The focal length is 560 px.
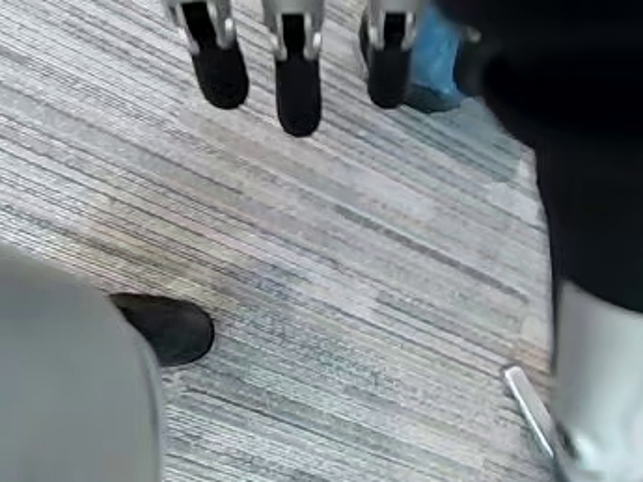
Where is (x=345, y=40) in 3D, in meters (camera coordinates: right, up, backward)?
(0.030, 0.238, -0.653)

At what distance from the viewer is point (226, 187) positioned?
1.950ft

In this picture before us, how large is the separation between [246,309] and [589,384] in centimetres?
52.9

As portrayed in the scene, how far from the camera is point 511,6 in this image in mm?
49

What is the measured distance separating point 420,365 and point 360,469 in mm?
126

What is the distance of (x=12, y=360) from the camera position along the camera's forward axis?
0.163m

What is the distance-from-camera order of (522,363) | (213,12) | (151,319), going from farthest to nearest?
(522,363)
(151,319)
(213,12)

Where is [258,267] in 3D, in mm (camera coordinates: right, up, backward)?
(-64, -26, -594)

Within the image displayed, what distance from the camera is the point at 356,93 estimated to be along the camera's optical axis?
0.651m

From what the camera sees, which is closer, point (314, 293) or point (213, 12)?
point (213, 12)

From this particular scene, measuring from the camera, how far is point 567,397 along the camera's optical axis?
0.078m

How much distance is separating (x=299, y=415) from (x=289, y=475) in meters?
0.057

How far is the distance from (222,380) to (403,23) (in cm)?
47.9

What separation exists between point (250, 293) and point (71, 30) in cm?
31.4

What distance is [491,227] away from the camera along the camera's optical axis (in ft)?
2.247

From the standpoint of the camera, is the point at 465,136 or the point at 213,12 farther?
the point at 465,136

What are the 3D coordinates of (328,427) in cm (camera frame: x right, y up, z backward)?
(0.9, -19.3, -59.9)

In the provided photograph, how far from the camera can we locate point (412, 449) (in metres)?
0.623

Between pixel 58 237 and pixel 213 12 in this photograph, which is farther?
pixel 58 237

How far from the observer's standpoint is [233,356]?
0.579 metres

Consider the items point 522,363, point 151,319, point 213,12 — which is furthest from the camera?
point 522,363

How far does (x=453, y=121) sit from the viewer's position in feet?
2.251

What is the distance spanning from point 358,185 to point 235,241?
153mm
